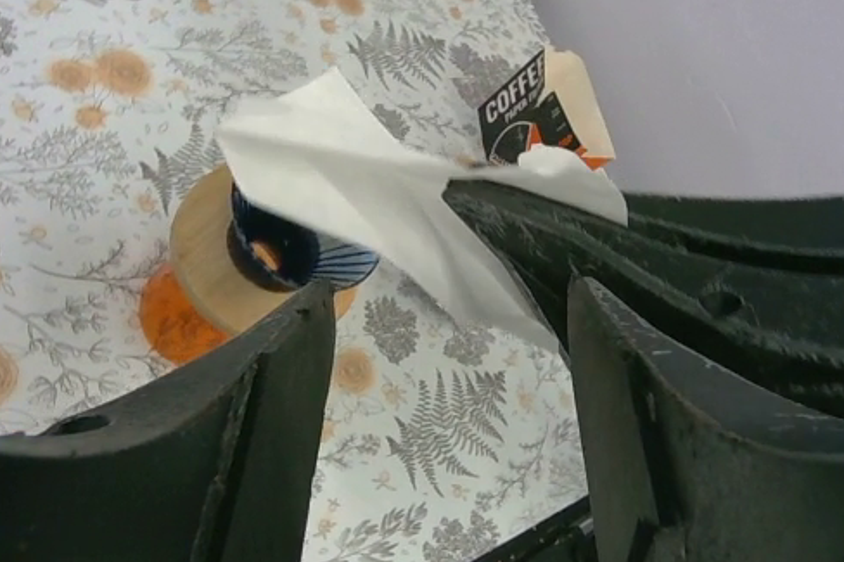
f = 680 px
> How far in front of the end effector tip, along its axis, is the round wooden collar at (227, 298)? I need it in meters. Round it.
Approximately 0.13m
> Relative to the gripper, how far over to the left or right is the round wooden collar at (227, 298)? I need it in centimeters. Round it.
13cm to the left
